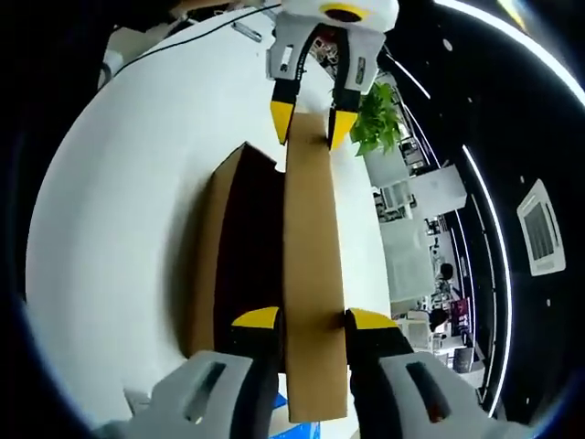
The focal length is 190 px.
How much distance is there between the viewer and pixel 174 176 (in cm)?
22.5

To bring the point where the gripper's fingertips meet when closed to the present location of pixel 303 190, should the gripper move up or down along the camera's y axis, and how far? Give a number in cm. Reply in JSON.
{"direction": "up", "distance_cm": 8.2}

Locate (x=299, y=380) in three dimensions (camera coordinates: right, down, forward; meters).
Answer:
(-0.005, 0.096, 0.089)

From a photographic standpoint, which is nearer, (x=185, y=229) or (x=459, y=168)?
(x=185, y=229)

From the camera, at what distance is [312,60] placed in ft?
3.629

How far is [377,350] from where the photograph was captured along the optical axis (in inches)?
2.42

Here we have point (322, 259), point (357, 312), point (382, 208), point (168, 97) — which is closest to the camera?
point (357, 312)

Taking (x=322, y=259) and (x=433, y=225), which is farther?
(x=433, y=225)

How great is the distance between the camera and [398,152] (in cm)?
157.8

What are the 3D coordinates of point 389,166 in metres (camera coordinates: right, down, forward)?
(0.759, -0.519, 1.609)

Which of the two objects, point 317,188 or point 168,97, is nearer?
point 317,188

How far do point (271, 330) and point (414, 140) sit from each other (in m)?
5.707

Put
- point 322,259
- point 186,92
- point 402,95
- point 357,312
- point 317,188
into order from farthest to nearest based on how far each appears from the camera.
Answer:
1. point 402,95
2. point 186,92
3. point 317,188
4. point 322,259
5. point 357,312

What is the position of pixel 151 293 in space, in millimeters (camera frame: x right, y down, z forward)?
(-187, 84, 162)

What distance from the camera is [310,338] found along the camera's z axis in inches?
4.04

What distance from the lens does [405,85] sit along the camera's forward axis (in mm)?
3639

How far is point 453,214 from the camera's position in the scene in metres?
4.203

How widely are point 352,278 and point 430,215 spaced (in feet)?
16.182

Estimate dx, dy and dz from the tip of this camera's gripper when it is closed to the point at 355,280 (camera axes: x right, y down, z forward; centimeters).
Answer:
(14.3, 12.9, 46.4)

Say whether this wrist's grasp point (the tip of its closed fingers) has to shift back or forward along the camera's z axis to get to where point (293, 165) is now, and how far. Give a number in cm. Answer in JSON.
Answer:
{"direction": "forward", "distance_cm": 4.0}

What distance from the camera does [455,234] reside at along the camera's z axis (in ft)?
13.587

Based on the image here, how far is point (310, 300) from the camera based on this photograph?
0.376 feet

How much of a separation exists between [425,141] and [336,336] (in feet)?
18.859

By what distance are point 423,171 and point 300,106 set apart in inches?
198.28

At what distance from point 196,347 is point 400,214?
10.990 ft

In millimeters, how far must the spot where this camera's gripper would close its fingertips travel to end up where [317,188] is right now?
89

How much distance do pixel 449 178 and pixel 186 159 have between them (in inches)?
220.46
